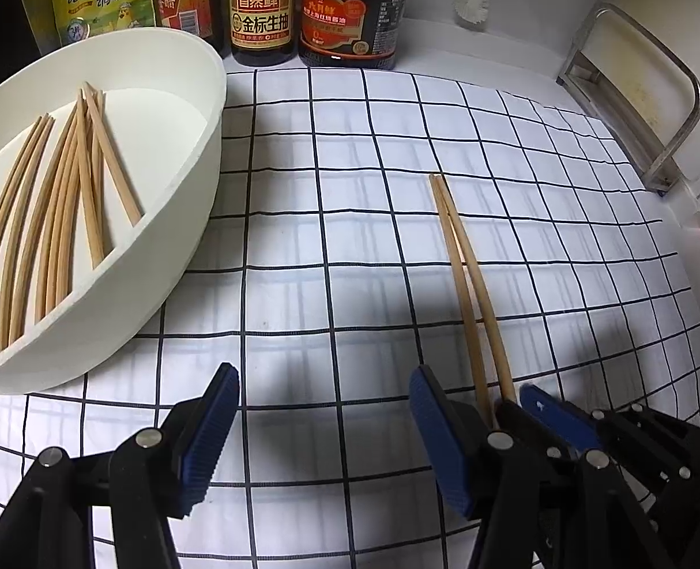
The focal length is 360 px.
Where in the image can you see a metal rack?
(638, 90)

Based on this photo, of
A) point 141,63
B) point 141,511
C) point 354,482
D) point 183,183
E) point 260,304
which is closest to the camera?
point 141,511

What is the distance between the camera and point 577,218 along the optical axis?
25.8cm

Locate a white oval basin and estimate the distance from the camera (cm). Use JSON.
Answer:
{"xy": [188, 183], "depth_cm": 12.5}

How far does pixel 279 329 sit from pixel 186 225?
2.83 inches

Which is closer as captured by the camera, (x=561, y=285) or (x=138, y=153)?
(x=138, y=153)

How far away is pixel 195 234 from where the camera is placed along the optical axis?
6.49 inches

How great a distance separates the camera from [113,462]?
0.060 meters

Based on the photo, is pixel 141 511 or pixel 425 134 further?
pixel 425 134

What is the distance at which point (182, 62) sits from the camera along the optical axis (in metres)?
0.194

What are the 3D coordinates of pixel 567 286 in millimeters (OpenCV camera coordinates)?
(159, 2, 224)

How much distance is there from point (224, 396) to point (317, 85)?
0.262 metres

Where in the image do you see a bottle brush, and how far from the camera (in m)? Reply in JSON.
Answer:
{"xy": [476, 4], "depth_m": 0.299}

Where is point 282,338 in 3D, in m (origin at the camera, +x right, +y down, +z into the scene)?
(-0.035, 0.028, 0.180)

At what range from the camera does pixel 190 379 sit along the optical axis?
0.532 feet

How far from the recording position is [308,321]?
186 millimetres

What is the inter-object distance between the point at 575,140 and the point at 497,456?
1.198 ft

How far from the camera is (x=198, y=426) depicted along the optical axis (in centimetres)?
8.0

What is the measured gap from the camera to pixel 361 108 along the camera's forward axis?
0.267 metres

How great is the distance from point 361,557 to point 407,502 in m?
0.036
